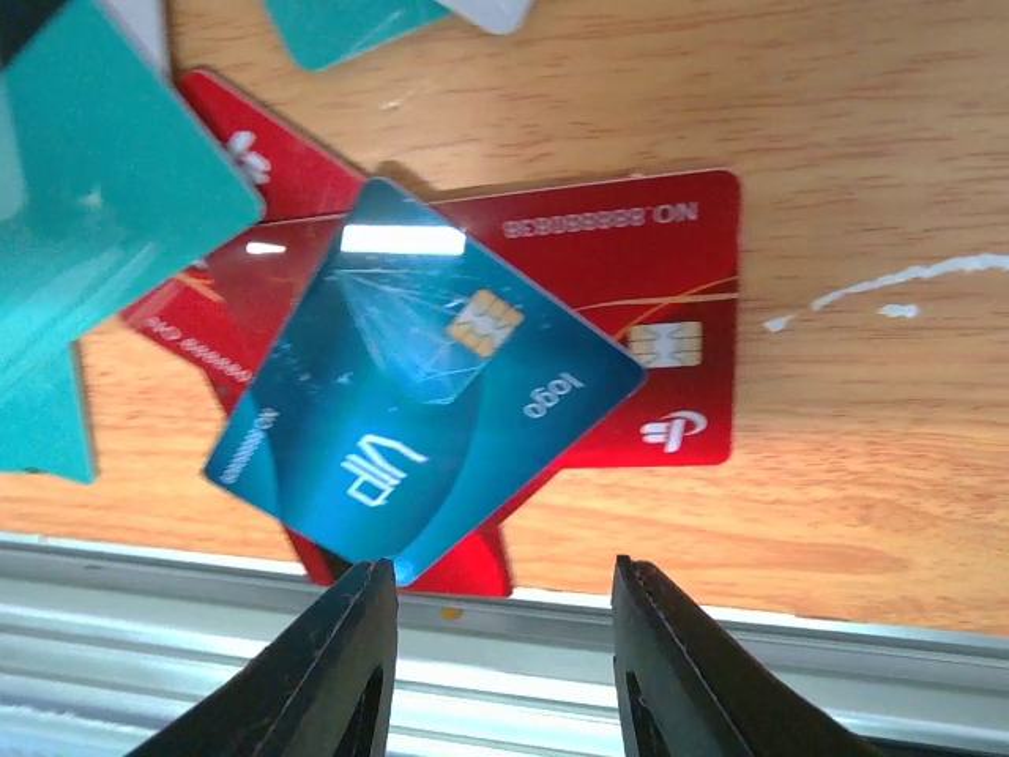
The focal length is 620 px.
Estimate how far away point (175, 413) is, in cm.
12.9
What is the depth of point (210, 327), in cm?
11.2
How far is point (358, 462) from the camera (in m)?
0.125
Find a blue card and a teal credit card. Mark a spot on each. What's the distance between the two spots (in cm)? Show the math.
Blue card: pixel (426, 379), depth ≈ 11.0 cm
Teal credit card: pixel (120, 190), depth ≈ 9.7 cm
Difference in the image plane ≈ 5.5 cm
Depth difference = 11.0 − 9.7 = 1.3 cm
Total distance = √(difference in the image plane² + depth difference²) = √(5.5² + 1.3²) = 5.7 cm
